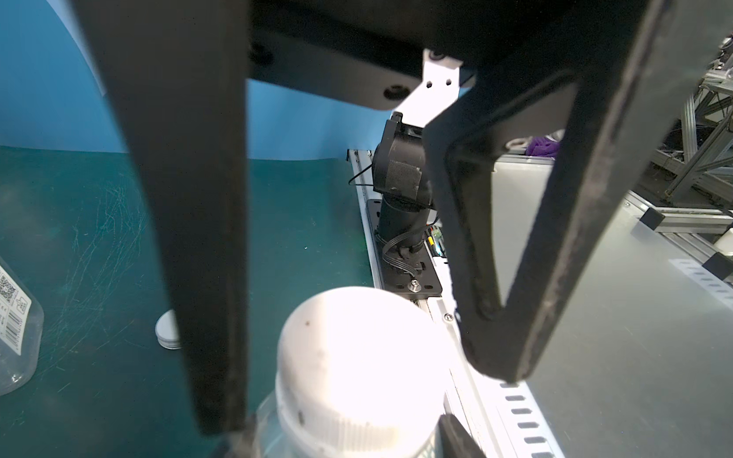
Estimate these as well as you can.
The photo places the point at [442, 455] at a depth of 8.0 centimetres.
The depth of the point at [682, 294] is 41.2 centimetres.
In this image, the depth of the point at [495, 448] is roughly 22.4 centimetres.
The depth at the point at [337, 244] is 38.9 centimetres.
Along the camera's viewing axis, the point at [27, 323] is 21.3 centimetres out.
